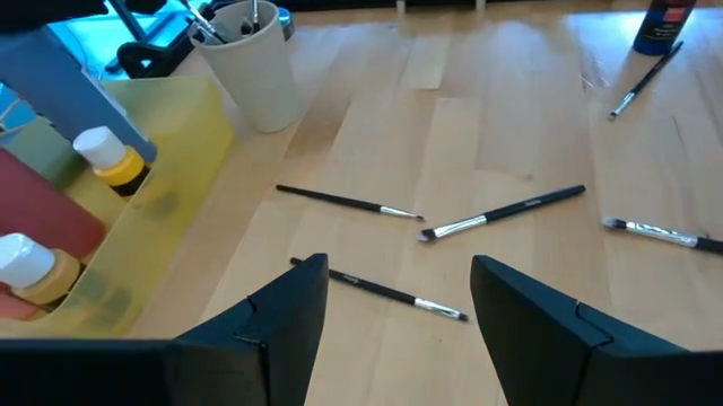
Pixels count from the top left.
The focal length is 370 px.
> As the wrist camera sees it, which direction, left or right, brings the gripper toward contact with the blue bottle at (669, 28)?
right
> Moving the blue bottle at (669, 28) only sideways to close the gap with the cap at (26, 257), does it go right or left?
left
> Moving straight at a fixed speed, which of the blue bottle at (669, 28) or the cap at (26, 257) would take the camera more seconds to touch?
the blue bottle
